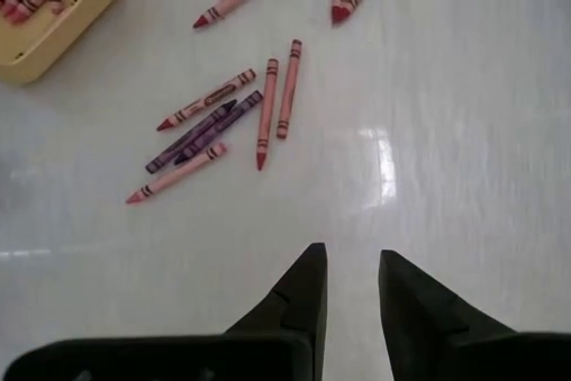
Q: Does the pink-red crayon at (152, 189) come before or after the image centre in a left-to-right scan?
A: Before.
Q: If the box drawn around the pink-red crayon at (152, 189) is expanded until it covers the pink crayon at (291, 74) too, which vertical edge of the box stays where it was, the right or left one?
A: Left.
Q: Working up from the photo's lower edge, would the pink crayon at (291, 74) be met later than the pink-red crayon at (152, 189)?
A: Yes.
